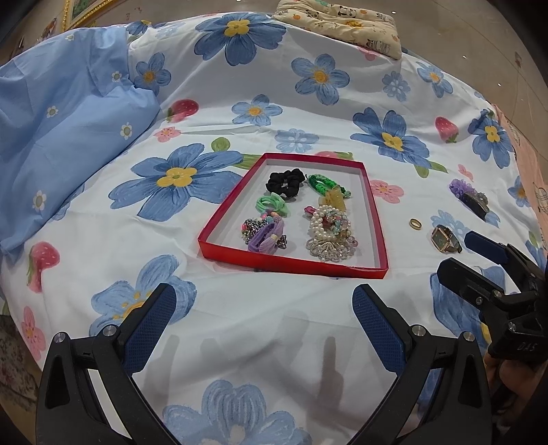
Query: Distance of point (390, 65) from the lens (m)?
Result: 0.448 m
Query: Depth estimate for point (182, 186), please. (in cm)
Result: 36.4 cm
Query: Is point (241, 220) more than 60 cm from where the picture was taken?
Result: no
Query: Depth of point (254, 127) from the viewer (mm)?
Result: 524 mm
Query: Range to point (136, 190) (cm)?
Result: 35.5 cm
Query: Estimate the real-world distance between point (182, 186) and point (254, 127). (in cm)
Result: 27.9 cm
